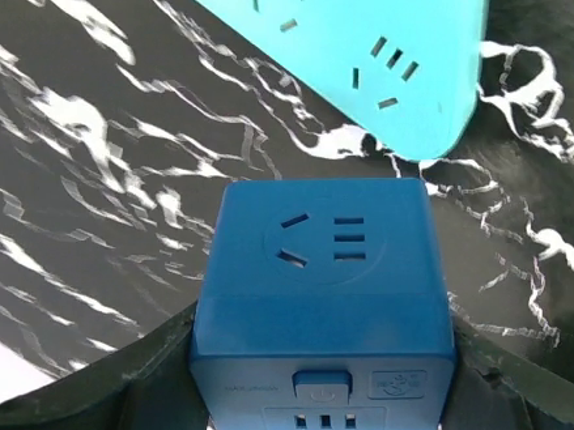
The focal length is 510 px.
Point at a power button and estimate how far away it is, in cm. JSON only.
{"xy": [315, 387], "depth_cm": 11.4}
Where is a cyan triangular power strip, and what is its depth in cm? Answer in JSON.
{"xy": [371, 15], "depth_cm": 15.3}
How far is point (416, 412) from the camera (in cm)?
12.3
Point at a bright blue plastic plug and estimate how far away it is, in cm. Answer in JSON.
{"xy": [322, 361], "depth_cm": 11.0}
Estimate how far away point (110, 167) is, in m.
0.269
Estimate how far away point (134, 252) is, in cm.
29.8
